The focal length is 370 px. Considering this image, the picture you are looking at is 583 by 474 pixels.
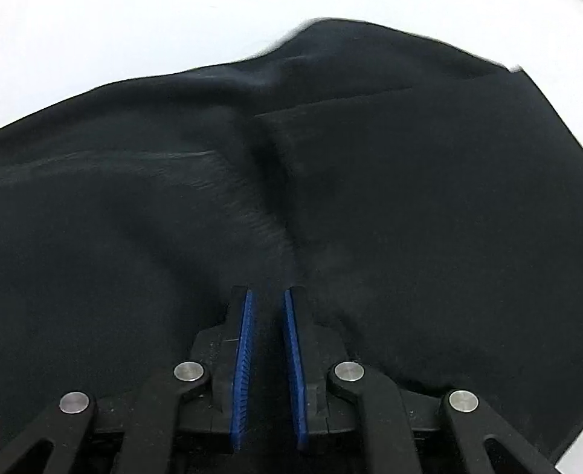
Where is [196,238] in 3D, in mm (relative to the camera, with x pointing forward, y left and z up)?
(136, 35, -1)

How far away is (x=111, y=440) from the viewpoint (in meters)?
0.062

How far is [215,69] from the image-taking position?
0.186 meters

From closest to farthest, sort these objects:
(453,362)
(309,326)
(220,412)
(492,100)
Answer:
(220,412) < (309,326) < (453,362) < (492,100)

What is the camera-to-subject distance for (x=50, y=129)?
0.149m

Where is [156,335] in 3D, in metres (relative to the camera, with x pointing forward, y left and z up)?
(0.119, 0.045, -0.034)

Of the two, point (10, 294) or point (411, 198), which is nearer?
point (10, 294)

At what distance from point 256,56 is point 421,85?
0.343 feet

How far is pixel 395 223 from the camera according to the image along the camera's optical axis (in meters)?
0.159

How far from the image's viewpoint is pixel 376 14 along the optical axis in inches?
10.73

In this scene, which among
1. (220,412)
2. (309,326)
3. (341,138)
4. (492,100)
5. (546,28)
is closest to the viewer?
(220,412)

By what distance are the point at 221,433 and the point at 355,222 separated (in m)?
0.108

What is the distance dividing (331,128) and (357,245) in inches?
2.41

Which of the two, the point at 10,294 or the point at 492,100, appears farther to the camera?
the point at 492,100

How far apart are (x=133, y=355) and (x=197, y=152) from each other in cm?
8.7

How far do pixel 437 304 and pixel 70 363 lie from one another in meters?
0.140

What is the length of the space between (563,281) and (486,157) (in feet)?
0.279

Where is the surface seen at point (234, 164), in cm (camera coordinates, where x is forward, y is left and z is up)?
(15.6, 2.4, 3.1)

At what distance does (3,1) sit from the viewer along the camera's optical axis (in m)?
0.212

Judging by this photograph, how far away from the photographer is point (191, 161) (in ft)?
0.496

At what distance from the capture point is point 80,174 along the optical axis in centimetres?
13.5

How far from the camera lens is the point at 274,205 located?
15.3 centimetres

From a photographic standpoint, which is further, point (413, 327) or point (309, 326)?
point (413, 327)
